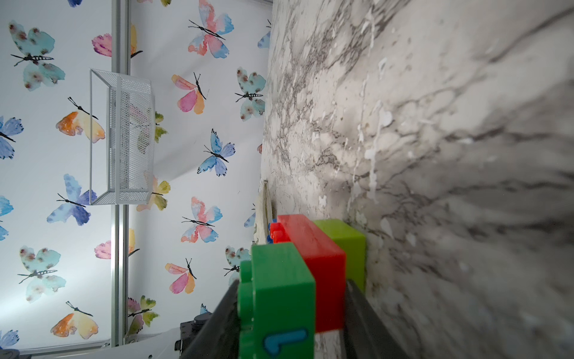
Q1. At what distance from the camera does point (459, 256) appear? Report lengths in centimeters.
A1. From the viewpoint of this photo, point (459, 256) is 6.2cm away.

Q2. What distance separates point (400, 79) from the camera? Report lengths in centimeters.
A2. In this image, the depth of point (400, 79) is roughly 8.9cm.

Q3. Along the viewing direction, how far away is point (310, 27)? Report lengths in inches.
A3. In camera coordinates, point (310, 27) has a depth of 8.6in.

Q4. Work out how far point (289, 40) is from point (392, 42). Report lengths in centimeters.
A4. distance from point (289, 40) to point (392, 42) is roughly 27.5cm

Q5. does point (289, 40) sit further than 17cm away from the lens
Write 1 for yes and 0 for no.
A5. 1

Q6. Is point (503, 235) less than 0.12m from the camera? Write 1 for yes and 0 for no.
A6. 1

